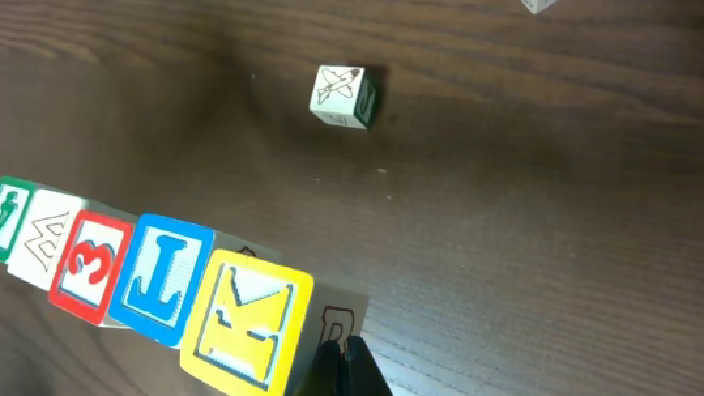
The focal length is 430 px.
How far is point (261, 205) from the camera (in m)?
0.294
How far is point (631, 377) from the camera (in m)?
0.206
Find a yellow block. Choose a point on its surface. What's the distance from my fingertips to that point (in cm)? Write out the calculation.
Where the fingertips would meet: pixel (329, 375), depth ≈ 9.5 cm
Yellow block: pixel (239, 343), depth ≈ 8.3 cm
Forward = object depth − fingertip depth = 8.3 − 9.5 = -1.2 cm
Right of the fingertips ≈ -1.8 cm
Down from the fingertips ≈ -1.0 cm
Straight-line distance = √(forward² + right² + down²) = √((-1.2)² + (-1.8)² + (-1.0)²) = 2.4 cm
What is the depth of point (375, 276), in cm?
25.9
